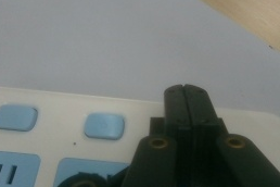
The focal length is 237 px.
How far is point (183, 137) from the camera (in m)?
0.08
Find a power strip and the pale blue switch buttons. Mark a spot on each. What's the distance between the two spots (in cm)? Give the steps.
Power strip: pixel (112, 149), depth ~ 10.9 cm
Pale blue switch buttons: pixel (103, 125), depth ~ 11.2 cm
Offset in the image plane ~ 1.2 cm
Depth offset = 11.2 - 10.9 = 0.3 cm
Total distance = sqrt(offset in the image plane**2 + depth offset**2) = sqrt(1.2**2 + 0.3**2) = 1.2 cm
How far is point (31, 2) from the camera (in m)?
0.18
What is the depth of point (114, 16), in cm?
17.8
